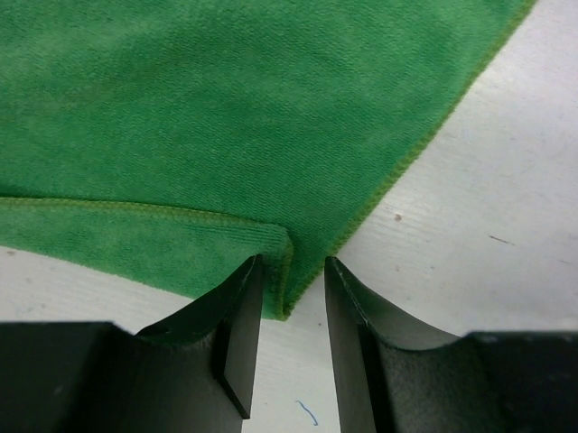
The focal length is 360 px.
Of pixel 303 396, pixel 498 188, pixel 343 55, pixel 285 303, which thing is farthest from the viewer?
pixel 303 396

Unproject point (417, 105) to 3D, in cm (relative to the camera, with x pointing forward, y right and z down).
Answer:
(13.5, 4.6, -4.5)

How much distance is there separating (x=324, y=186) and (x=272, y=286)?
0.175 ft

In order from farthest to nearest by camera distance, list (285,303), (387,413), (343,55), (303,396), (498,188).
(303,396)
(285,303)
(498,188)
(343,55)
(387,413)

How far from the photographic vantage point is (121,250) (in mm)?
164

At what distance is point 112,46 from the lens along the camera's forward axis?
0.420ft

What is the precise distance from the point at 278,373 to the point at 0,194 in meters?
0.162

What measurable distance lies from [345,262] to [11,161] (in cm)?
15.3

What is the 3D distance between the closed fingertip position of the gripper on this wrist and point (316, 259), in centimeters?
1.9

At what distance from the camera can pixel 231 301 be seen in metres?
0.094

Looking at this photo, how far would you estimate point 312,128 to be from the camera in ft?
0.463

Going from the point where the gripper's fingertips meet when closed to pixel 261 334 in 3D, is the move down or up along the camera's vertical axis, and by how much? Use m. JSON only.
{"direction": "down", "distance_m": 0.041}

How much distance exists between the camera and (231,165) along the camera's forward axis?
0.149 metres

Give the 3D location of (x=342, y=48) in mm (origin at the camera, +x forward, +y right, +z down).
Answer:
(127, 17, -63)

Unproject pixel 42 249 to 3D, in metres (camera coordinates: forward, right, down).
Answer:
(0.162, -0.117, 0.013)

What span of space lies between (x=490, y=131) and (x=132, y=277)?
0.171 metres

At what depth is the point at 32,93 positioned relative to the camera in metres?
0.137

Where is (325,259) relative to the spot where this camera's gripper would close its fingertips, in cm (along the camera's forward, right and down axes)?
(0.0, 1.4, -0.2)

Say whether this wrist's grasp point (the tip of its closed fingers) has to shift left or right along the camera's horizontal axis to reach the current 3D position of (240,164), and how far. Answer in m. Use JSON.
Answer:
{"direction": "left", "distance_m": 0.022}

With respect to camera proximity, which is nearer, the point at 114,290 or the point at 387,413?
the point at 387,413

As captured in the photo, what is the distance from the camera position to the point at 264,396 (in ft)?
0.674

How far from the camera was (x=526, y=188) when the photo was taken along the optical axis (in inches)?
5.90

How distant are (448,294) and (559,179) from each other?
69 mm

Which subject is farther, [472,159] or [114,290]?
[114,290]

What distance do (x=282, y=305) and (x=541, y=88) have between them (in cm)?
14.0

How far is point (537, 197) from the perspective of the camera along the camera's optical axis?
0.151 metres
